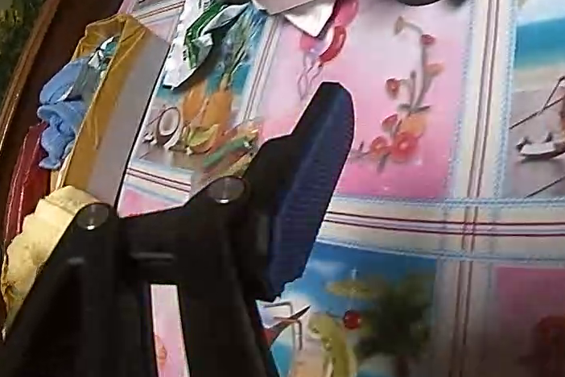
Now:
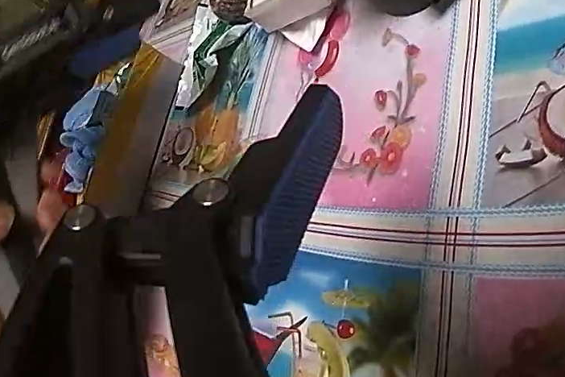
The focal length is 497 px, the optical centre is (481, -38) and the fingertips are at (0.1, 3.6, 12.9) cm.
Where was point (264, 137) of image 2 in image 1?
[274, 130]
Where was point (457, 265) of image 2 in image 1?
[476, 254]
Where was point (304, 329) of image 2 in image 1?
[305, 319]
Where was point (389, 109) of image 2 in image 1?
[402, 98]
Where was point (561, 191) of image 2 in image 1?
out of view
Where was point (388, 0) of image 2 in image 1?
out of view
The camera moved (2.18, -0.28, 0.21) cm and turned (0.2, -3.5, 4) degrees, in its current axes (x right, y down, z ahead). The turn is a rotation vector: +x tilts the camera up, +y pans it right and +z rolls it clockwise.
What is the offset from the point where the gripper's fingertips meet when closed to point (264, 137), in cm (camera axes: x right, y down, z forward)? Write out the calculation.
Same point in image 1: (274, 130)
Lens distortion: too large to triangulate
Depth by eye ≈ 23.8 cm
Right of the camera ≈ -11.7 cm
Down from the camera ≈ 9.4 cm
Offset = (right, down, depth) - fingertips = (-11.7, 9.4, 23.8) - (0.1, 3.6, 12.9) = (-11.8, 5.8, 10.9) cm
Between the fingers? no
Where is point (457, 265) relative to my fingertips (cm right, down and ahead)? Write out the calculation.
Same point in image 1: (476, 254)
Lens distortion: large, but it has little effect on this depth
Without the rotation = (476, 254) rotated by (-0.2, 3.5, -4) degrees = (527, 256)
Disparity in x = 527 - 457 = 70 px
Pixels from centre = 527 - 481 = 46 px
Depth = (focal length · move right - pixels from centre · move ahead) / disparity = (497 · 2.18 - 46 · 0.21) / 70 = (1083.46 - 9.66) / 70 = 1073.8 / 70 = 15.3 cm
Right of the camera ≈ -0.8 cm
Down from the camera ≈ 10.8 cm
Offset = (right, down, depth) - fingertips = (-0.8, 10.8, 15.3) - (0.1, 3.6, 12.9) = (-0.9, 7.2, 2.4) cm
Between the fingers? no
